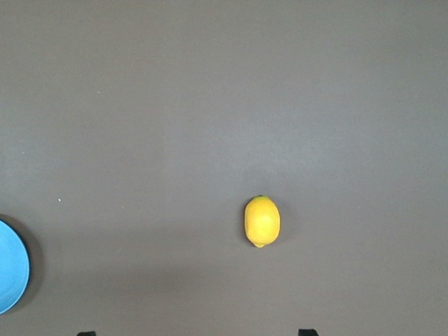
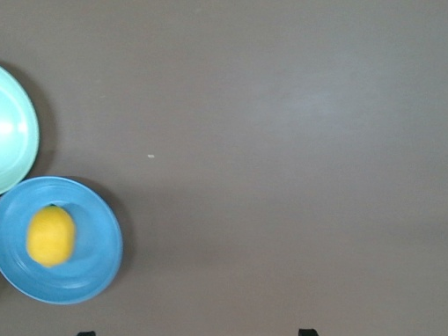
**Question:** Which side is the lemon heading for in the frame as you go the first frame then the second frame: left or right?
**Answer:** Left.

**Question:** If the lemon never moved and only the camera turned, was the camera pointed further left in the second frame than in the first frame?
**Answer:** No.

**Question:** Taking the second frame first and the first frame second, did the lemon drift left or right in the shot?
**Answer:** Right.

